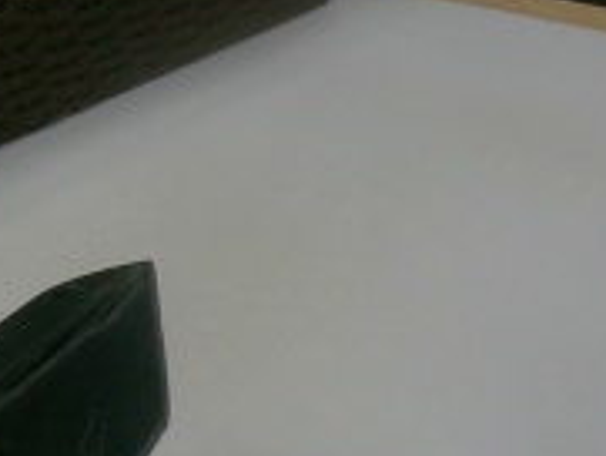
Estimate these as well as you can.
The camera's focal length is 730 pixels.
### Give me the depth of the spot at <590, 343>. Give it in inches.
9.3

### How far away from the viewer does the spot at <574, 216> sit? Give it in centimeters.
29.5

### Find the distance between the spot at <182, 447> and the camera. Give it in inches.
9.2

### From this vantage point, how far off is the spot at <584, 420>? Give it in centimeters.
21.1

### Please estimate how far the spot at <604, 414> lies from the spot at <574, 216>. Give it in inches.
4.2

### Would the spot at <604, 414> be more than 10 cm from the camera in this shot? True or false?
true

